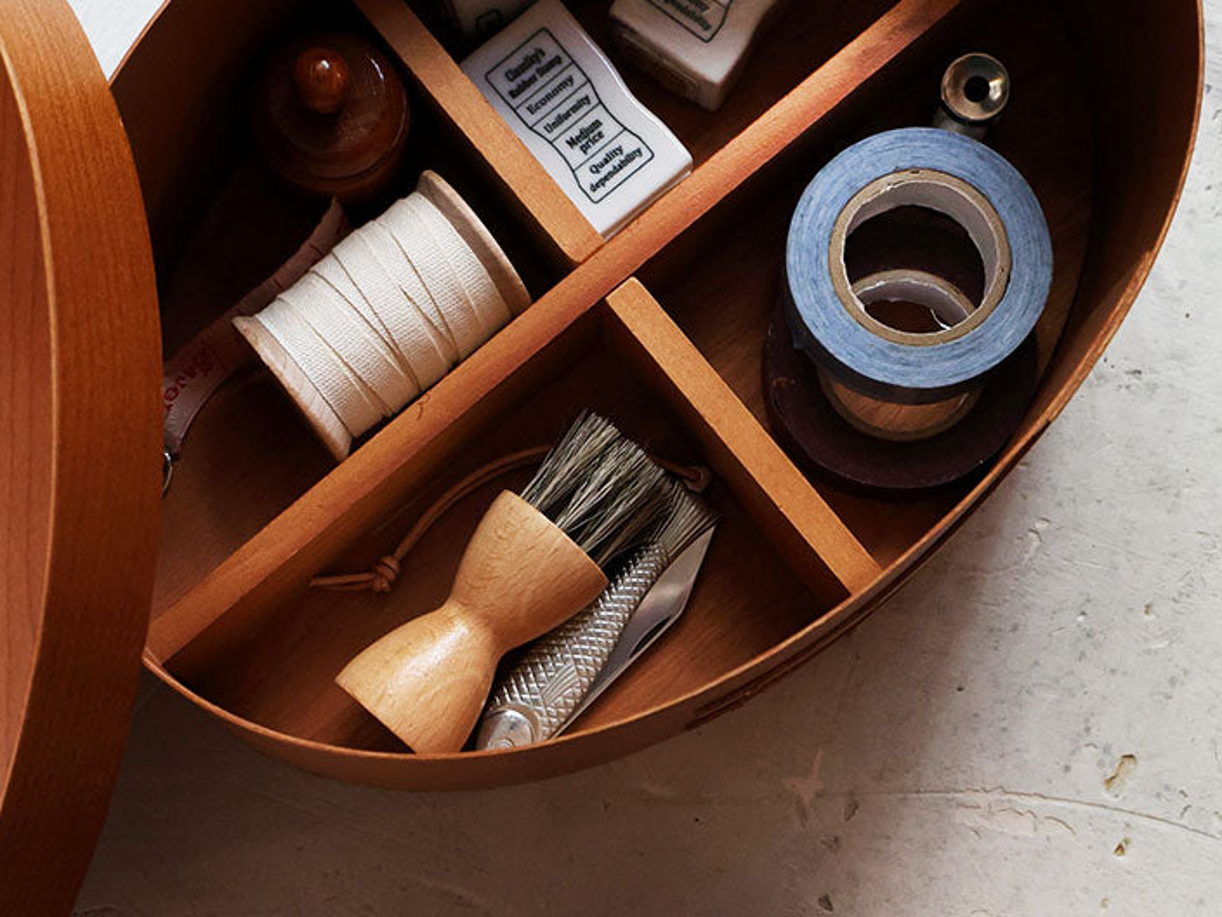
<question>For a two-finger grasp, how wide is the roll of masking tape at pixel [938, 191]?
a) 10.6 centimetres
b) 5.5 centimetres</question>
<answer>b)</answer>
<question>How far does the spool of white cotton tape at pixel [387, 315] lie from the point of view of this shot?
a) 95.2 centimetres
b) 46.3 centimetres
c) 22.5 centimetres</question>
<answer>b)</answer>
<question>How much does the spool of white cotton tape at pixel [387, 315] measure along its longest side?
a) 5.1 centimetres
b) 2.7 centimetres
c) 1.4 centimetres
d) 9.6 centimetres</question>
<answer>a)</answer>
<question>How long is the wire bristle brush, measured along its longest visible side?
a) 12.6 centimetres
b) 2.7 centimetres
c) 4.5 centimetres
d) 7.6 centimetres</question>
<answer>d)</answer>
